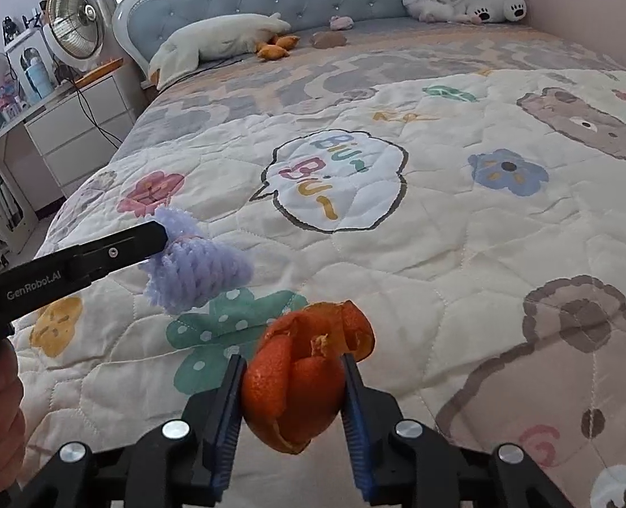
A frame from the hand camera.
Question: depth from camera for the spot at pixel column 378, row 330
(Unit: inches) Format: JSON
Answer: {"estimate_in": 7.4}

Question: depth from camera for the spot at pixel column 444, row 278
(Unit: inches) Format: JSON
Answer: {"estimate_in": 8.2}

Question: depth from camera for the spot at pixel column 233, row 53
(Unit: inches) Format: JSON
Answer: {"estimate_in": 50.2}

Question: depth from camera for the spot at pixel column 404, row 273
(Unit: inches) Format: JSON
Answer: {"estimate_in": 8.5}

